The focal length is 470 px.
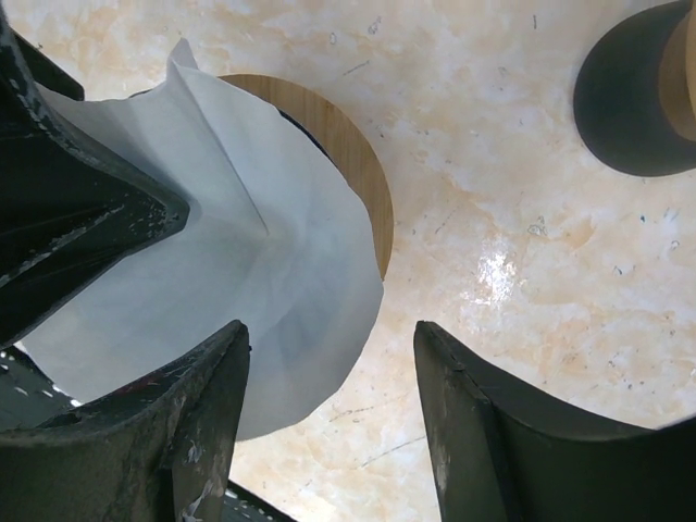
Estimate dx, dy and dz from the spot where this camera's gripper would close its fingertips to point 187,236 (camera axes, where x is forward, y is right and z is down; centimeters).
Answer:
(1.8, -5.2, -3.0)

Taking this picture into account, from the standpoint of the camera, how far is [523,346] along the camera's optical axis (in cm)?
30.4

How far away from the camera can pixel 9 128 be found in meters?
0.09

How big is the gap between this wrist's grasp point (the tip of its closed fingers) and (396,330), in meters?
0.17

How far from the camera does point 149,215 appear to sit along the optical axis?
0.15 meters

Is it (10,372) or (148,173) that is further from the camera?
(10,372)

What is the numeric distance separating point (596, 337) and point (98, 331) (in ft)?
0.93

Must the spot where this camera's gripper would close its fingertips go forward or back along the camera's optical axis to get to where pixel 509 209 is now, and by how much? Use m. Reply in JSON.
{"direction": "forward", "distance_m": 0.140}

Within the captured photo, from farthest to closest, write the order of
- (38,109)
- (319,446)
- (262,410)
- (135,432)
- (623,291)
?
(319,446)
(623,291)
(262,410)
(38,109)
(135,432)

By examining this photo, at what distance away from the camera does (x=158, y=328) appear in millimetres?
164

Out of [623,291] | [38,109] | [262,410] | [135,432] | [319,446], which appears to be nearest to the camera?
[135,432]

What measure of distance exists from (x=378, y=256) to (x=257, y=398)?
7.4 centimetres

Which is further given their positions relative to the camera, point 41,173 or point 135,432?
point 41,173

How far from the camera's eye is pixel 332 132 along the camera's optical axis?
18.3 cm

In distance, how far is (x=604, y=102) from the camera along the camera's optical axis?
0.813ft

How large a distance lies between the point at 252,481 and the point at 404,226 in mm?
214

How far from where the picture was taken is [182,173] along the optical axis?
150mm

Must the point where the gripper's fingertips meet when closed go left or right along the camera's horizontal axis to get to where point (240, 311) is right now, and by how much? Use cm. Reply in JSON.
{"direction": "left", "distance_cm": 3.3}

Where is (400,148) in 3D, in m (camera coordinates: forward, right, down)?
(0.286, 0.032, -0.068)

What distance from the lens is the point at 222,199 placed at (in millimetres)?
156

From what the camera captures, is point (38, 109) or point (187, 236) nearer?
point (38, 109)

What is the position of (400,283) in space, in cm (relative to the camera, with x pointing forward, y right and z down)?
(30.2, 3.4, 1.4)

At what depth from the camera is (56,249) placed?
0.417 feet

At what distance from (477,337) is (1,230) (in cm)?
26.2

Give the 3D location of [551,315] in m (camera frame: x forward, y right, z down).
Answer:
(0.299, 0.130, 0.035)

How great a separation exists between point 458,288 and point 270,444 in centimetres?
17.1

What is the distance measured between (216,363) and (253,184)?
0.06m
